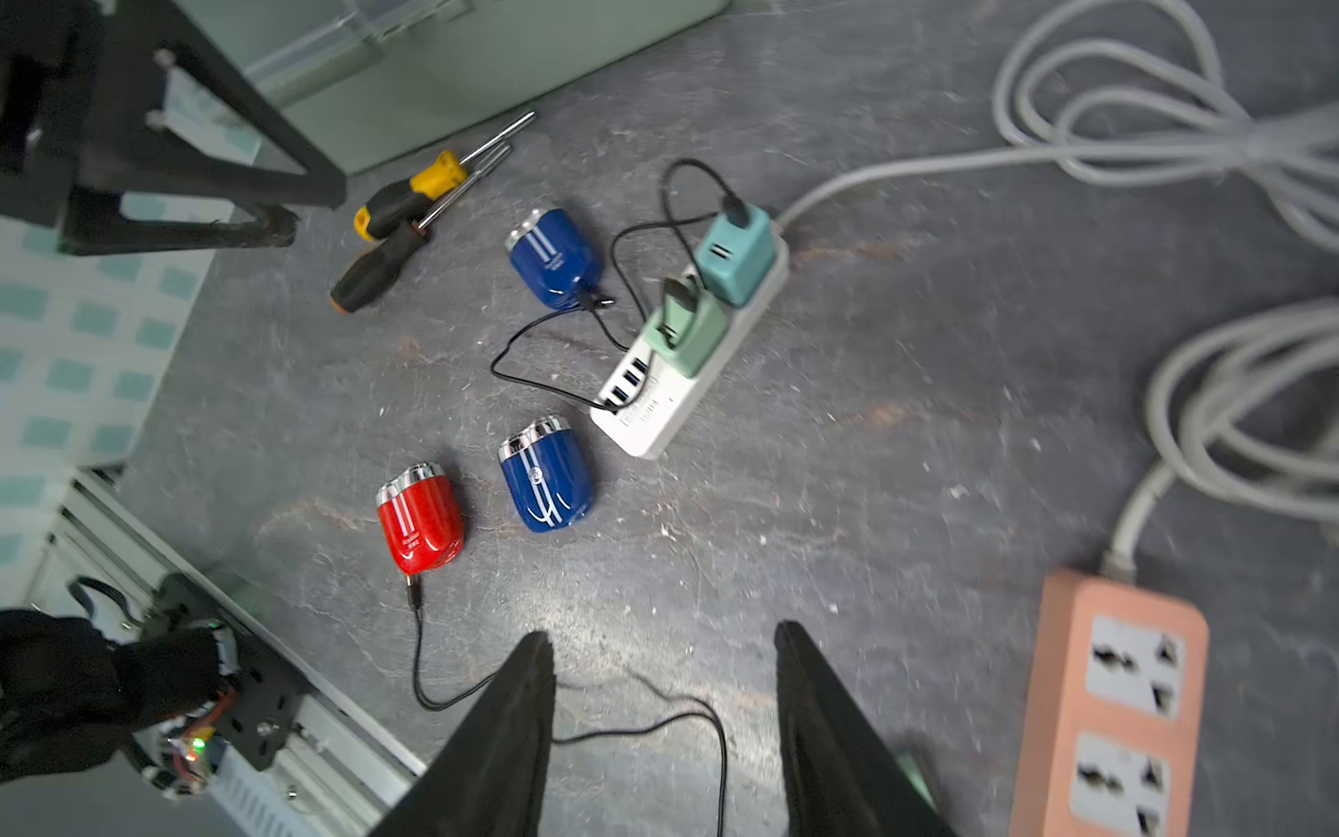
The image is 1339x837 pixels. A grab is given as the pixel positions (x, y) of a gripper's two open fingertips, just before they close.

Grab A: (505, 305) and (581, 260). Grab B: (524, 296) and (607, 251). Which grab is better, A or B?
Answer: B

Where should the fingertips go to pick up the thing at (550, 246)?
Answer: [[534, 310], [606, 240]]

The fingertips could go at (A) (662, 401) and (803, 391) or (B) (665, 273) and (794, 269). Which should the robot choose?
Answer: B

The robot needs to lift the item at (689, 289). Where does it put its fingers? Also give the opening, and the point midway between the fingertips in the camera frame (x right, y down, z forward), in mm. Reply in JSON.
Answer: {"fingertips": [[649, 292], [734, 363]], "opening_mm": 68, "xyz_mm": [19, -44, 277]}

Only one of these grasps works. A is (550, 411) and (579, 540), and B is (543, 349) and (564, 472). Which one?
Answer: A

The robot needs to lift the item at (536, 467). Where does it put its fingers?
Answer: [[509, 501], [611, 456]]

